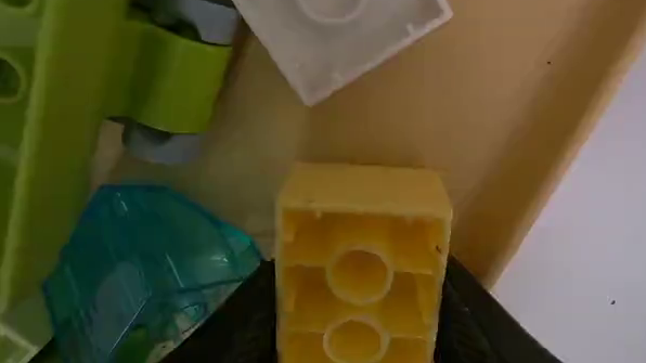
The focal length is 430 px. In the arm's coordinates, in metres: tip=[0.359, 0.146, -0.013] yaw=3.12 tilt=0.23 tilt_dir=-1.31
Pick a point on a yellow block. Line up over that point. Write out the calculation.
Yellow block: pixel (364, 242)
Where the gripper would land: (358, 280)
Error right in the image ≈ 0.002 m
Error up in the image ≈ 0.018 m
Image right, in the arm's axes = (cos(yaw), sin(yaw)) = (cos(3.12), sin(3.12)) = (-1.000, 0.022)
Image up, in the arm's axes = (-sin(yaw), cos(yaw)) = (-0.022, -1.000)
Move = error right × image right + error up × image up = 0.002 × (-1.000, 0.022) + 0.018 × (-0.022, -1.000) = (-0.002, -0.018) m
Goal = tip + move = (0.359, 0.146) + (-0.002, -0.018) = (0.357, 0.128) m
Length of the move = √((-0.002)² + (-0.018)²) = 0.018 m
Lined up before moving (within 0.02 m)? 0.018 < 0.02, so yes
